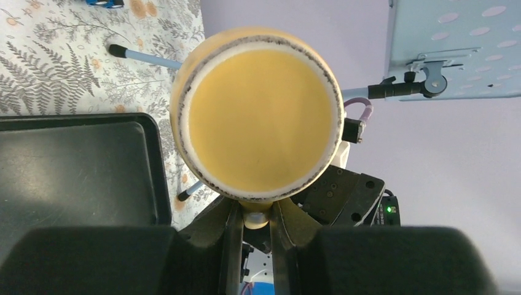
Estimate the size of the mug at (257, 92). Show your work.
Actual size ≈ 6.0 cm
Edge pixels: (257, 27), (257, 201)
Size in pixels = 201 - 27 = 174 px
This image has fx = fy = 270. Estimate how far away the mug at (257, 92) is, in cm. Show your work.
Distance from the camera = focal length × actual size / size in pixels = 270 × 6.0 / 174 = 9.3 cm
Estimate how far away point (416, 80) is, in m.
0.445
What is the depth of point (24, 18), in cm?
32.6
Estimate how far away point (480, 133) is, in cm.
63.7
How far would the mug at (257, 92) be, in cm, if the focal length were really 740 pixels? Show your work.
Distance from the camera = focal length × actual size / size in pixels = 740 × 6.0 / 174 = 25.5 cm
